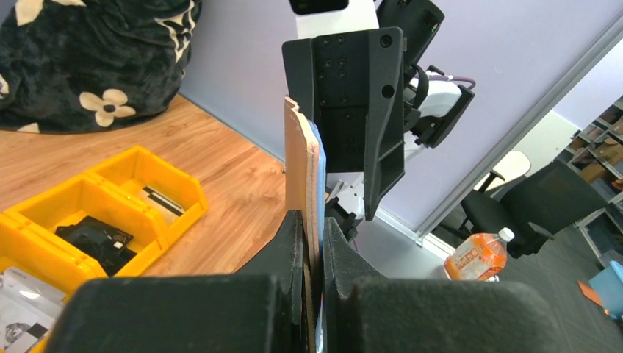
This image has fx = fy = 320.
> Length of the straight line joining the black wallet at pixel (92, 237) and the surface at (511, 266) in cm?
around 318.7 cm
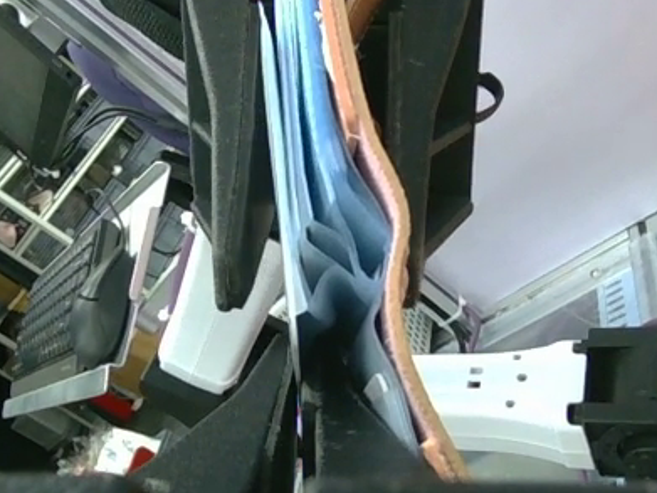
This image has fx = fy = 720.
> Length of the straight line joining the surface at (656, 64) and the surface at (602, 305) in cm?
around 21.9 cm
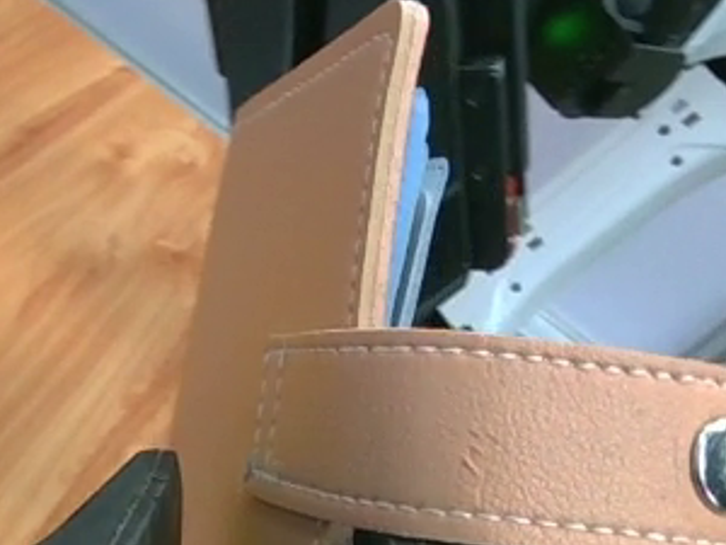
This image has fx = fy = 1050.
> Length of the straight line joining the surface at (364, 517) and the surface at (361, 432) in cm?
around 0.9 cm
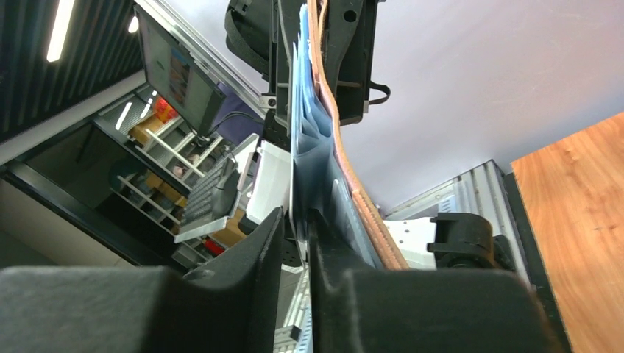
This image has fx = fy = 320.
> Length of the straight line joining the surface at (117, 79) and the monitor at pixel (176, 73) in cm?
around 451.1 cm
